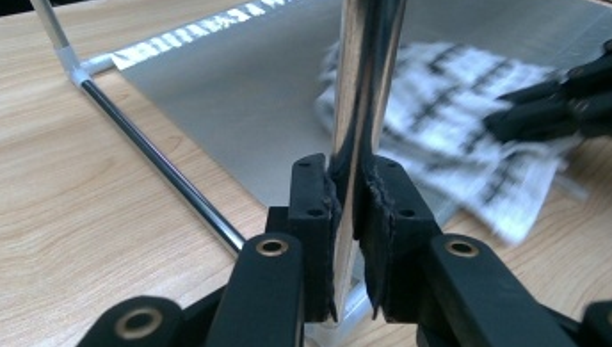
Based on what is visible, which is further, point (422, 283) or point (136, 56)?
point (136, 56)

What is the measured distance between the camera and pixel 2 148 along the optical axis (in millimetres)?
235

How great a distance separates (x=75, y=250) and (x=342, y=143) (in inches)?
6.51

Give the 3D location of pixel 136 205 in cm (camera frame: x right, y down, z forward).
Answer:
(-9.3, 1.7, 21.1)

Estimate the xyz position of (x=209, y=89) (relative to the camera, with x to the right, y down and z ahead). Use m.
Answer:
(-0.071, -0.061, 0.282)

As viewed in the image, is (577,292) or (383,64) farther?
(577,292)

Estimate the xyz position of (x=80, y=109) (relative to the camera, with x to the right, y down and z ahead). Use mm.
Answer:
(-155, -44, 263)

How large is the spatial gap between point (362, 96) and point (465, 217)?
15.7 cm

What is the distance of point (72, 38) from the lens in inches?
12.81

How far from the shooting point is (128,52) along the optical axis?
1.021ft

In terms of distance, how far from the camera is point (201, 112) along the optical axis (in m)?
0.26

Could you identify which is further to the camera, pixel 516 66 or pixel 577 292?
pixel 516 66

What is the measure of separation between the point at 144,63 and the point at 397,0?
280 mm

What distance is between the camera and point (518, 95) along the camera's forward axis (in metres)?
0.22

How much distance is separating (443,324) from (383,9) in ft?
0.19

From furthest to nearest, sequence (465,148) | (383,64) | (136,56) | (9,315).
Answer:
(136,56) > (465,148) > (9,315) > (383,64)

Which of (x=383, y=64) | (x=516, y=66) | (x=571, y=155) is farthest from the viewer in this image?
(x=516, y=66)

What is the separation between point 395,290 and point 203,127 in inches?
7.96

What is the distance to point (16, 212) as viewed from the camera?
0.673ft

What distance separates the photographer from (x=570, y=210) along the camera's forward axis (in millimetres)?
219

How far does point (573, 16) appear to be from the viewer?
1.255 feet

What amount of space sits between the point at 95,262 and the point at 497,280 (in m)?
0.18

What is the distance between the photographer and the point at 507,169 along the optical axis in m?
0.21
